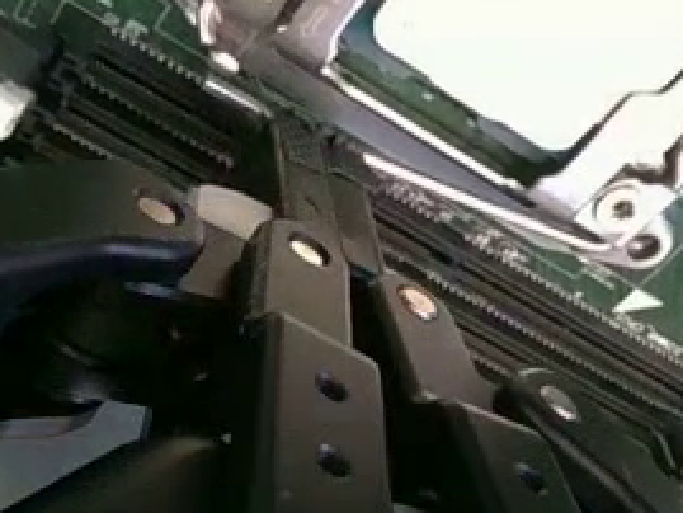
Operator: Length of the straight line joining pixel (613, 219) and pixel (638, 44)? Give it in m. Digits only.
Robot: 0.031
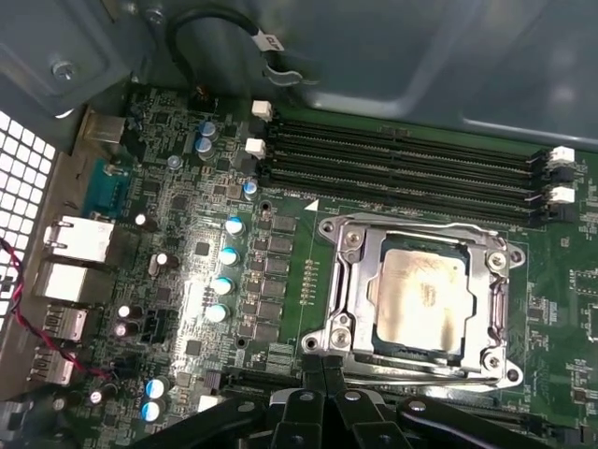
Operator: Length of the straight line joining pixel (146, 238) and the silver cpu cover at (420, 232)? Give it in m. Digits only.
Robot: 0.134
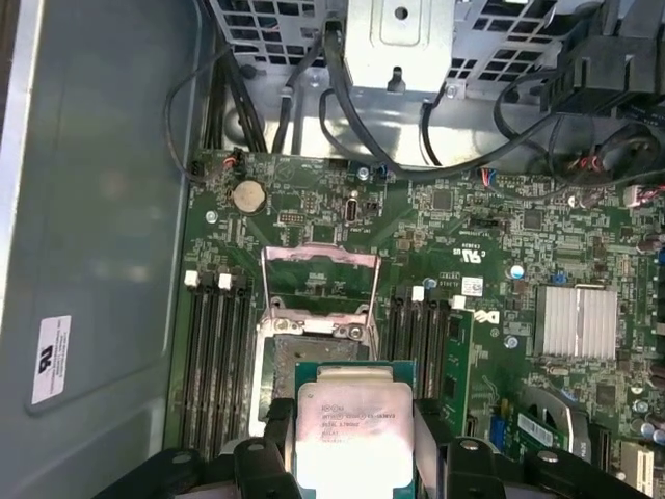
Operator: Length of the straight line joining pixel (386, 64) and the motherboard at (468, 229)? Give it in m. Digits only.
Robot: 0.121
